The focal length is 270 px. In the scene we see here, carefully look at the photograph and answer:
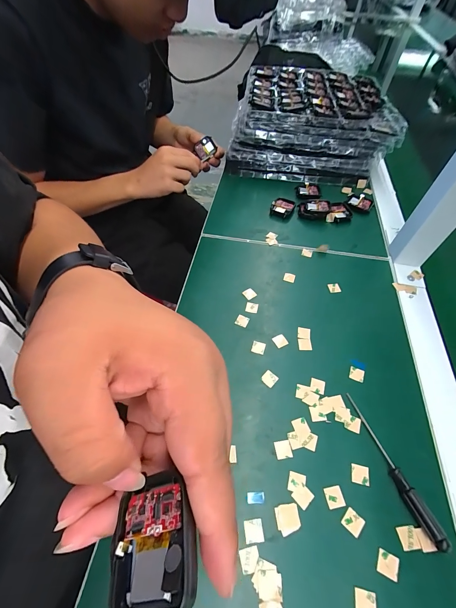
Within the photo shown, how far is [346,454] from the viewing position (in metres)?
0.262

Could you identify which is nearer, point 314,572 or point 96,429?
point 96,429

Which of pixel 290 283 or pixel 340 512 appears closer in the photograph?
pixel 340 512

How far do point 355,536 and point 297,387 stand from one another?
0.428ft

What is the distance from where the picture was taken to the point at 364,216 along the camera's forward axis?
1.549 ft

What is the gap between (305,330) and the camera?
34.2cm

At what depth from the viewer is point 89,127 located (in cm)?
52.5

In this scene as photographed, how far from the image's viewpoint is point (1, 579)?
0.584 ft

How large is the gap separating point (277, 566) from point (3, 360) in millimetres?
254

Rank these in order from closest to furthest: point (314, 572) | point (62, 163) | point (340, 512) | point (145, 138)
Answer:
point (314, 572)
point (340, 512)
point (62, 163)
point (145, 138)

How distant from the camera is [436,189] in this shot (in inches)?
13.05

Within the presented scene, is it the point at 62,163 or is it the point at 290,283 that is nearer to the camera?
the point at 290,283

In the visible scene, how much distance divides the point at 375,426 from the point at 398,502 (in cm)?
6.3

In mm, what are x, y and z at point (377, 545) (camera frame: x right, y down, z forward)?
(125, 202, 224)

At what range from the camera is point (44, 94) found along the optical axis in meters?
0.387

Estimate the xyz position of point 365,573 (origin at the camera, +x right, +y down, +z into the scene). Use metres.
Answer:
(0.110, 0.215, 0.214)

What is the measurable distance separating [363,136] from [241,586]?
62.4cm

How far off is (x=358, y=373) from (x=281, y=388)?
0.093 meters

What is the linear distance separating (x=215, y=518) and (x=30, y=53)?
21.98 inches

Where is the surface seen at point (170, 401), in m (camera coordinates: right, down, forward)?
(-0.022, 0.038, 0.104)

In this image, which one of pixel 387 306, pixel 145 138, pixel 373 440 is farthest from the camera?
pixel 145 138

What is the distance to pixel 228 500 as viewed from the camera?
0.331 feet

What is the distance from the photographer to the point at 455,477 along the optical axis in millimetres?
252
